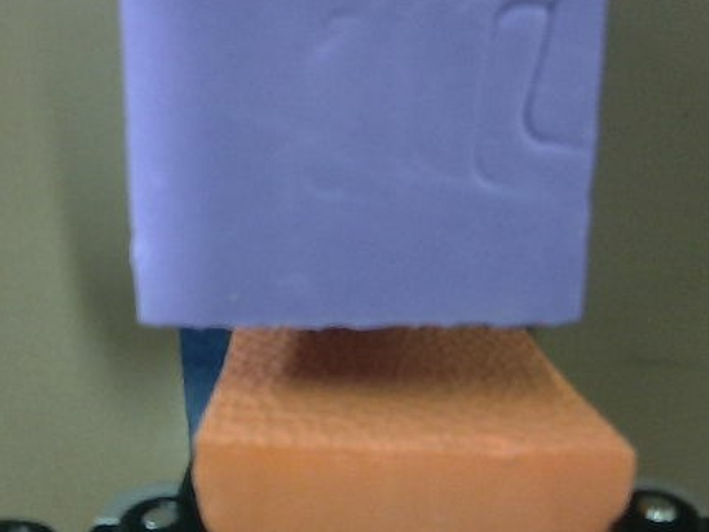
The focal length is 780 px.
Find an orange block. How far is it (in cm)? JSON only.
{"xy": [408, 501], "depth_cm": 10.2}
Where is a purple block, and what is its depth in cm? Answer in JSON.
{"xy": [358, 88], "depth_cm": 9.6}
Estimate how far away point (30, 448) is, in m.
0.173
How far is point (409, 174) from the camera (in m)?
0.098
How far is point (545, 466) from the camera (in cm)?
10.2
